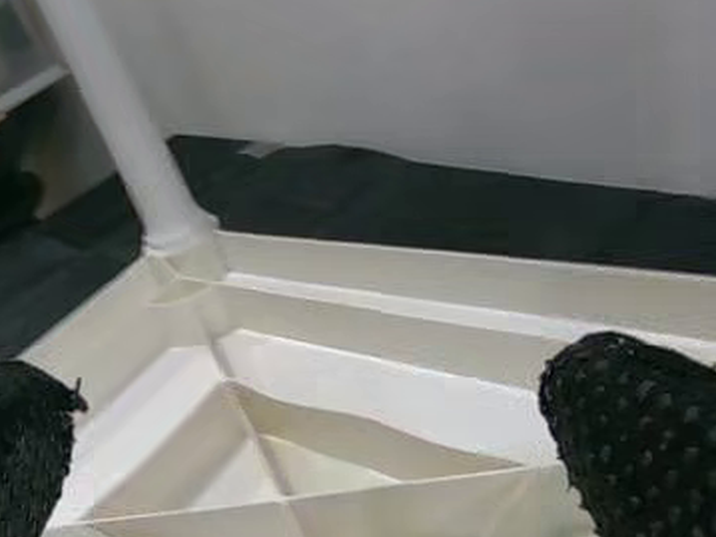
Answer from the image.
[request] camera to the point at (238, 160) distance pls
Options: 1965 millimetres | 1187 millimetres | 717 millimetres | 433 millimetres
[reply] 717 millimetres
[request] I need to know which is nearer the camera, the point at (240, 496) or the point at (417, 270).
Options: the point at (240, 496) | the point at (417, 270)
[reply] the point at (240, 496)
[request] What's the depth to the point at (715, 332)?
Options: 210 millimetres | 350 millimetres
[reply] 350 millimetres
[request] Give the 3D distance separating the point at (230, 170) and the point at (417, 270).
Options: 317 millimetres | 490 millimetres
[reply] 317 millimetres
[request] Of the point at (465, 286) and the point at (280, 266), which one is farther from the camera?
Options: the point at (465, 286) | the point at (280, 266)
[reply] the point at (280, 266)
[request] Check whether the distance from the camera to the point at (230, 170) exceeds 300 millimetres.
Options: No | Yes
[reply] Yes
